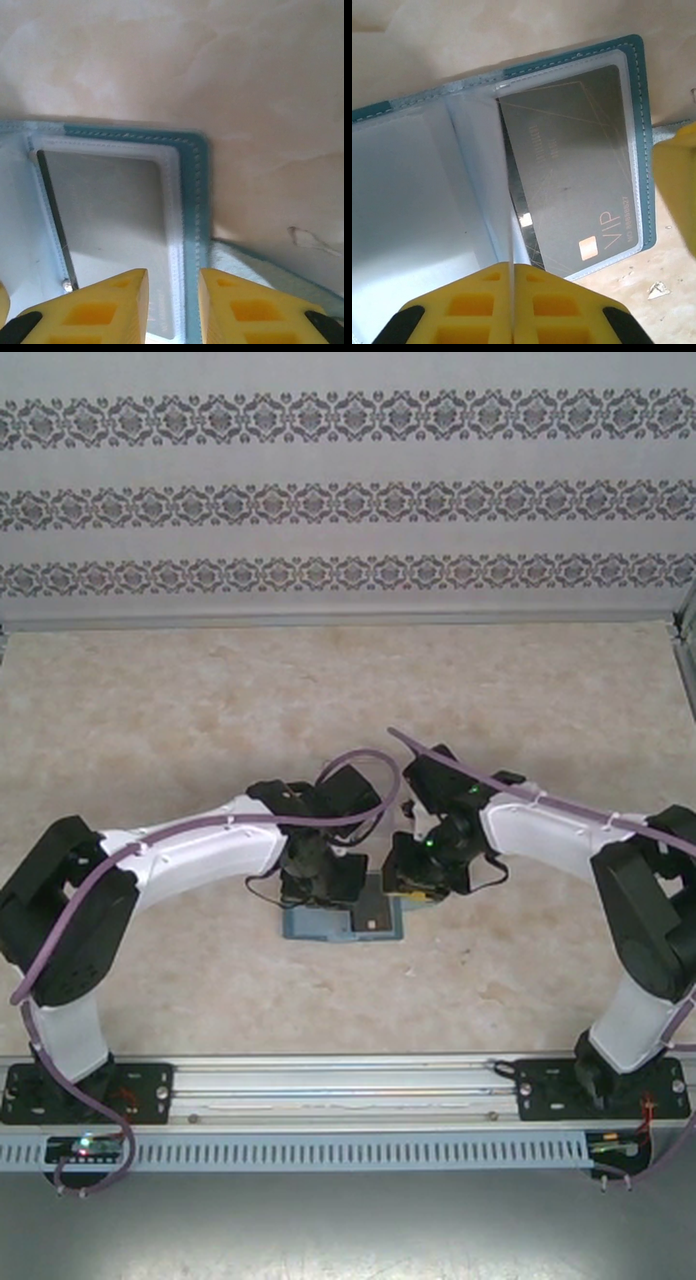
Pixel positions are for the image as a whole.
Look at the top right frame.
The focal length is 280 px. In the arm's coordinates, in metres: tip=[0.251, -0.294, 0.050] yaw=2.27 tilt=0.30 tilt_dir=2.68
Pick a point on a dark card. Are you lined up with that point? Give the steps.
Dark card: pixel (574, 172)
Where the gripper would land: (493, 228)
Error right in the picture ≈ 0.036 m
Error up in the picture ≈ 0.023 m
Picture right, in the arm's axes = (cos(yaw), sin(yaw)) = (cos(2.27), sin(2.27)) = (-0.644, 0.765)
Picture up, in the arm's axes = (-sin(yaw), cos(yaw)) = (-0.765, -0.644)
Move = error right × picture right + error up × picture up = 0.036 × (-0.644, 0.765) + 0.023 × (-0.765, -0.644) = (-0.041, 0.013) m
New position = tip + move = (0.251, -0.294) + (-0.041, 0.013) = (0.210, -0.281) m
Length of the move = √((-0.041)² + 0.013²) = 0.043 m
Lined up (within 0.02 m)? 0.043 ≥ 0.02, so no
